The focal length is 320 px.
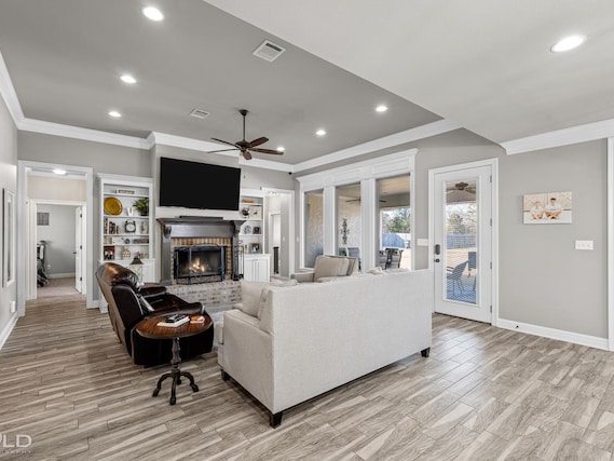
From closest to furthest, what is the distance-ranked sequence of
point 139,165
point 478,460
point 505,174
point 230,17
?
point 478,460 → point 230,17 → point 505,174 → point 139,165

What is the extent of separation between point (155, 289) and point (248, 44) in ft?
11.1

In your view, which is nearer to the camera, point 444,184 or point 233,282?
point 444,184

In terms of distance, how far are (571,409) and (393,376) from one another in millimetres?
1328

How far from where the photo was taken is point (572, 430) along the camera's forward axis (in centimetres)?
222

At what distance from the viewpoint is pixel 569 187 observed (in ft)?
13.0

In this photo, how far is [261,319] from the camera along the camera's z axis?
2316 mm

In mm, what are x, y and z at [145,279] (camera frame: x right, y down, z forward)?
(-2982, 892, 5807)

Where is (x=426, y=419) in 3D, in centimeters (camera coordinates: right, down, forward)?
(87, 137, 232)

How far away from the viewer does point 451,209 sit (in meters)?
5.04

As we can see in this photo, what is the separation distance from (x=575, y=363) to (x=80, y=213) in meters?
9.58

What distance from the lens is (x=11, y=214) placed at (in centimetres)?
450

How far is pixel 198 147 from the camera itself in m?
6.20

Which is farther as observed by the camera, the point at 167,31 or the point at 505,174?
the point at 505,174

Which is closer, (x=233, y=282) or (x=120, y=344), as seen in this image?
(x=120, y=344)

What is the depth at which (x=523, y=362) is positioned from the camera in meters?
3.34

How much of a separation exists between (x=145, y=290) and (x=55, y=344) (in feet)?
3.65

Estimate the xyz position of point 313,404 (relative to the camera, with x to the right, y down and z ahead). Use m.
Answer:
(0.05, 1.37, 2.50)

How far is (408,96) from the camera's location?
287cm

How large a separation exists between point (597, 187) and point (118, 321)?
5647mm

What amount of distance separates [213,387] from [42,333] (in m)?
3.10

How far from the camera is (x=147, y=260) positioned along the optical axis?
5.84 m

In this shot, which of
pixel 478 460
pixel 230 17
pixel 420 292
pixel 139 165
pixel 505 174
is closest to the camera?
pixel 478 460
